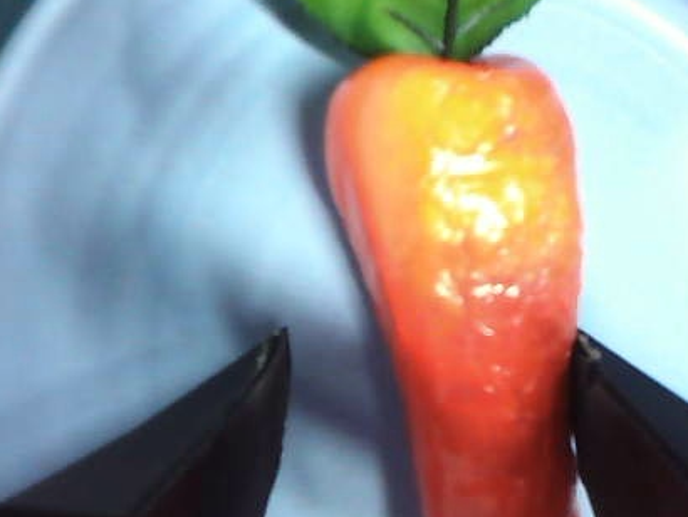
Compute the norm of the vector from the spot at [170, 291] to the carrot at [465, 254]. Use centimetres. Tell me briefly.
My estimate is 6.5 cm.
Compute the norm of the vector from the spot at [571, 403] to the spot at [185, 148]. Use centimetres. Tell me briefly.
My estimate is 9.0 cm.
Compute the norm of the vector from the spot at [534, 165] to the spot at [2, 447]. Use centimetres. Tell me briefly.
My estimate is 9.8 cm.
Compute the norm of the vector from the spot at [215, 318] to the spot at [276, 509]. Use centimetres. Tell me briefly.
My estimate is 3.9 cm.
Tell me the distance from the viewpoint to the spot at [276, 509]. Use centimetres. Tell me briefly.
Roughly 15.5 cm.
